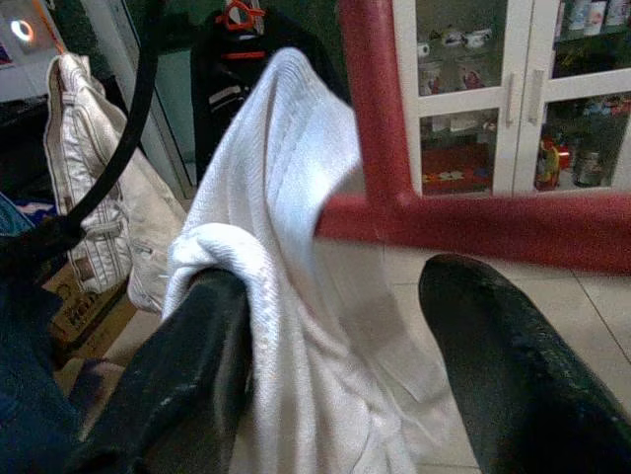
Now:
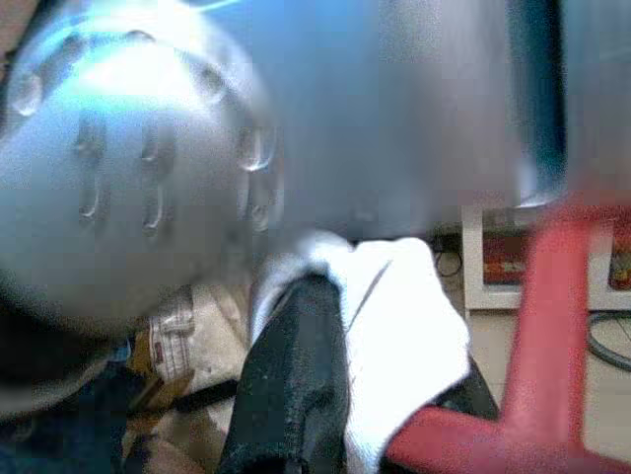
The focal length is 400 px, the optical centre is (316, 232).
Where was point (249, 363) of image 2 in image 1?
on the gripper
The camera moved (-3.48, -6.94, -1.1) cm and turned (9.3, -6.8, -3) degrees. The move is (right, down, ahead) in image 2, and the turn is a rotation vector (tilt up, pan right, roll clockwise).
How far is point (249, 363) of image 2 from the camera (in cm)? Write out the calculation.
In image 1: it moves with the camera, so can't triangulate
Depth ≈ 7.2 cm
